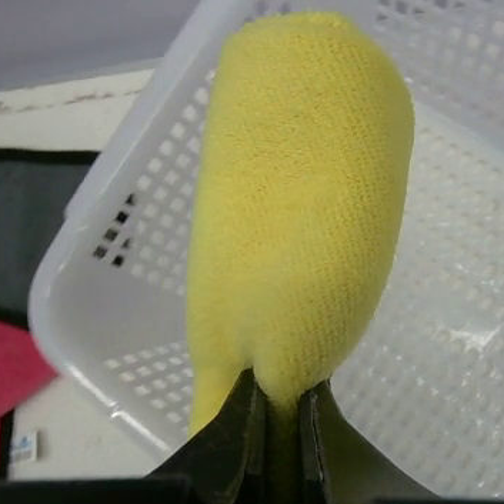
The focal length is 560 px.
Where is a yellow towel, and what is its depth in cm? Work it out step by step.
Position in the image: (311, 119)
Edge pixels: (194, 213), (396, 242)
Span in pixels = √((396 - 194)² + (242 - 213)²) = 204 px
True span ≈ 4.7 cm
Depth = focal length · true span / span in pixels = 560 · 4.7 / 204 = 12.9 cm
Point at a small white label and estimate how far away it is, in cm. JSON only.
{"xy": [23, 451], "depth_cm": 37.9}
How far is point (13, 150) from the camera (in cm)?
39.8
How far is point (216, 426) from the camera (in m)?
0.103
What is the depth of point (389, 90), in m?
0.127
